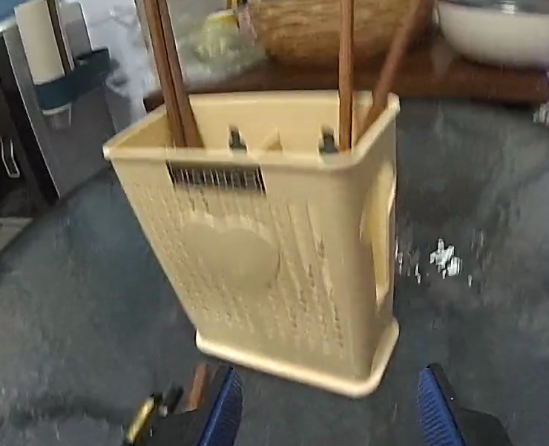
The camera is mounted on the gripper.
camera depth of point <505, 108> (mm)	704
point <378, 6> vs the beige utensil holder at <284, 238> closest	beige utensil holder at <284, 238>
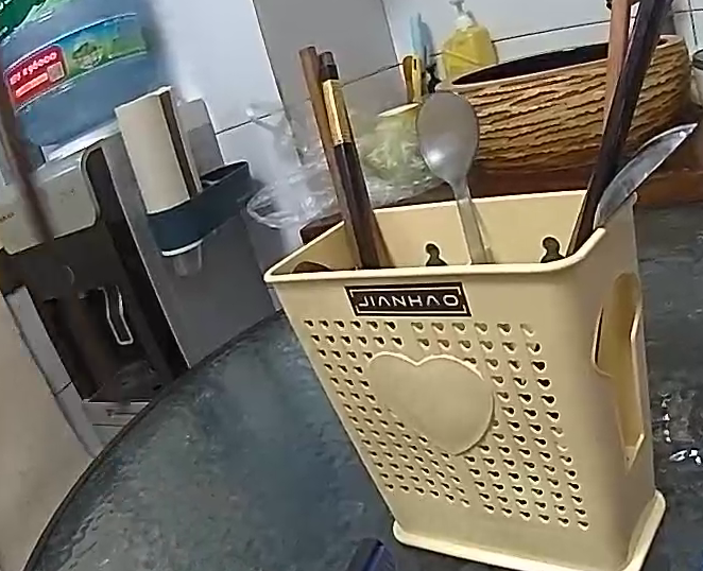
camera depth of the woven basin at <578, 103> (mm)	785
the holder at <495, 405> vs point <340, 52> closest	holder at <495, 405>
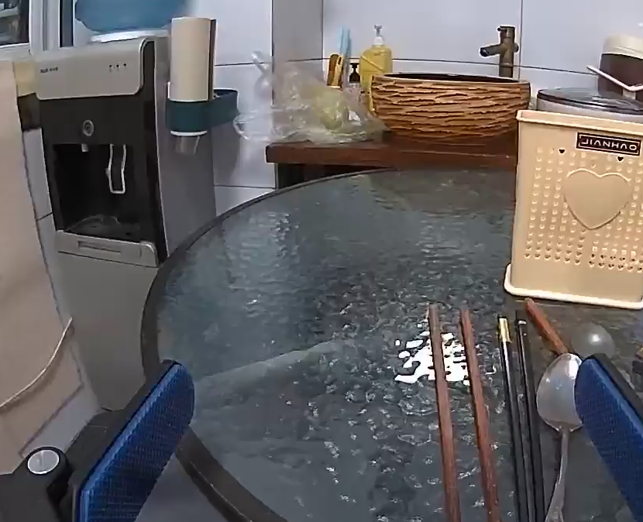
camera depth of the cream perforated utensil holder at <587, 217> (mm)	343
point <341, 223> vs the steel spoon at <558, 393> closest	steel spoon at <558, 393>
